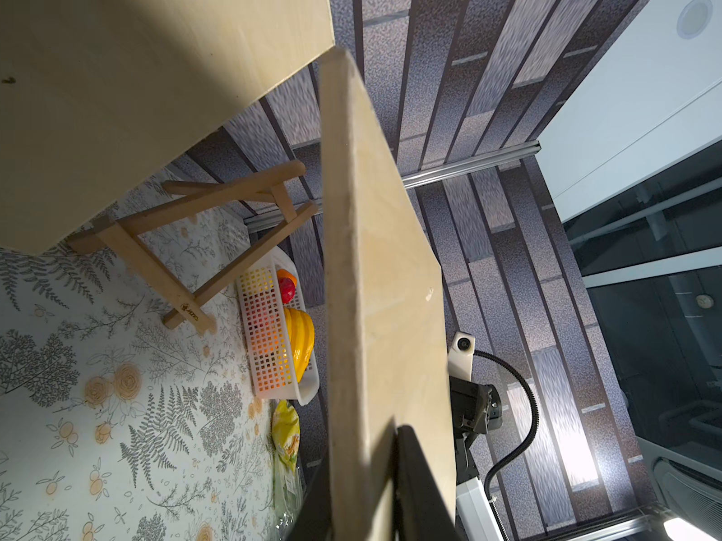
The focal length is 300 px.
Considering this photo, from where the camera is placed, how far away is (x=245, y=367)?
0.668 metres

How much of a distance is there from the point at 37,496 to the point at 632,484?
120.9 centimetres

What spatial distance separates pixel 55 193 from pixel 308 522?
27.1 centimetres

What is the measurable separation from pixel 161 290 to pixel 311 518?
0.397m

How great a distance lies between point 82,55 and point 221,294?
51.2cm

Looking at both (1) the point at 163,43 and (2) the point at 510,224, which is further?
(2) the point at 510,224

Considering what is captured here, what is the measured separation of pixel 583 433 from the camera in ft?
2.744

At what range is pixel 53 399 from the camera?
277 millimetres

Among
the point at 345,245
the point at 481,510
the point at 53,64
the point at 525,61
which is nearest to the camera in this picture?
the point at 345,245

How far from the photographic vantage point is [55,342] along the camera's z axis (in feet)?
0.953

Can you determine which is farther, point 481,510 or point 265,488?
point 265,488

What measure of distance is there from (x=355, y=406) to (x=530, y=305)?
38.19 inches

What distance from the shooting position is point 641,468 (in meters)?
0.820

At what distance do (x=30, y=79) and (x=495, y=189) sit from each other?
100.5 centimetres

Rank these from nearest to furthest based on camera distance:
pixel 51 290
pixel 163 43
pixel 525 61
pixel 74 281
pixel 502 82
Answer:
pixel 163 43
pixel 51 290
pixel 74 281
pixel 525 61
pixel 502 82

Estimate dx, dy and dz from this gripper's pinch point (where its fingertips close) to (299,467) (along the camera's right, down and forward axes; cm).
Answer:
(-17.0, 46.2, 75.4)

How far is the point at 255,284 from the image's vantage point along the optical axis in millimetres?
702

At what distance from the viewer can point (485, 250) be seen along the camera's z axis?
92.4cm

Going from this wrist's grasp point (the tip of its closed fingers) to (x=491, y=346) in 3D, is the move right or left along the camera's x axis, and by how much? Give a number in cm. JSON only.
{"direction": "right", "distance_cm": 37.8}

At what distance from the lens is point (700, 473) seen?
189.6 centimetres

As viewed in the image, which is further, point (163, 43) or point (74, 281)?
point (74, 281)

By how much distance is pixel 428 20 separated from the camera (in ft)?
1.534

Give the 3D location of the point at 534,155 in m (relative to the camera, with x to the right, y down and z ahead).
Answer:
(0.559, -0.346, 0.965)

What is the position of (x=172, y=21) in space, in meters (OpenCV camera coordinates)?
(-0.114, -0.141, 0.185)

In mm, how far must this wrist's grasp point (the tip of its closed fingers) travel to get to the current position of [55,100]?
241

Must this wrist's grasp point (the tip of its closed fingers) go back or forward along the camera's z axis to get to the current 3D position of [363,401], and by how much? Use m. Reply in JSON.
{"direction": "back", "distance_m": 0.030}

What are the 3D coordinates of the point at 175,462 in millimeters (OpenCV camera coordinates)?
(-240, 234, 400)
